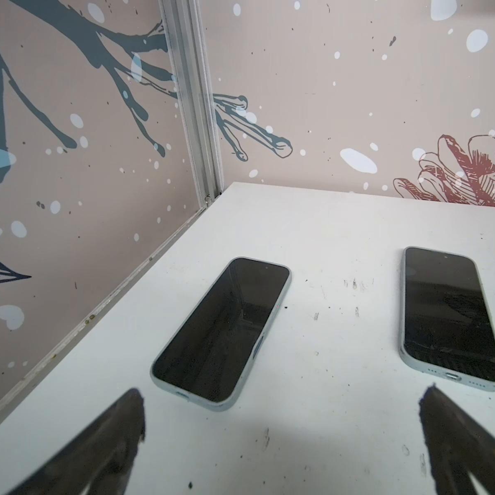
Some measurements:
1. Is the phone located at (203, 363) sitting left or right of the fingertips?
Left.
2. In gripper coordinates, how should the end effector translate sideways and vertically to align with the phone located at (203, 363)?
Left by 2.3 inches, down by 3.7 inches.
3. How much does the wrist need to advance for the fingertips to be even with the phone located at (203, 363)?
3.9 inches.
